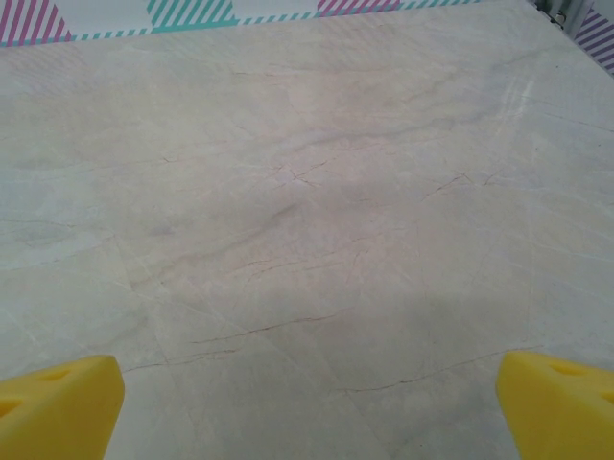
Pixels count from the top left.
Tell me the distance from the camera to the surface at (499,425). No need to be exact. approx. 14 cm
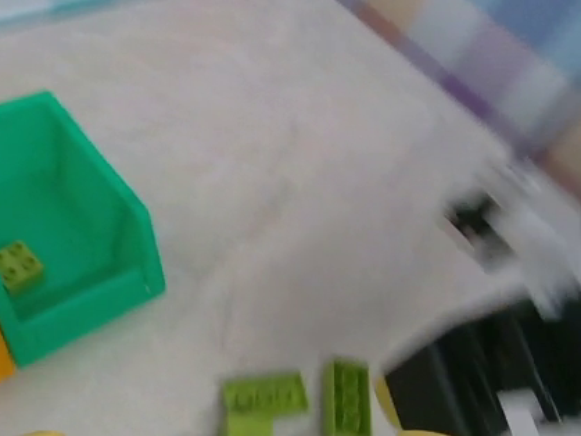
Tell me the distance from the camera to the surface at (222,172). No need to be exact. approx. 54 cm
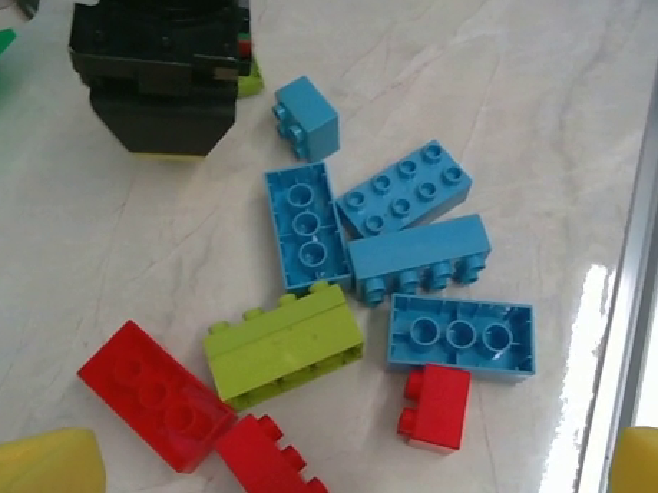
Tell me the distance from the camera to the surface at (350,75). No need to be exact. approx. 34 cm
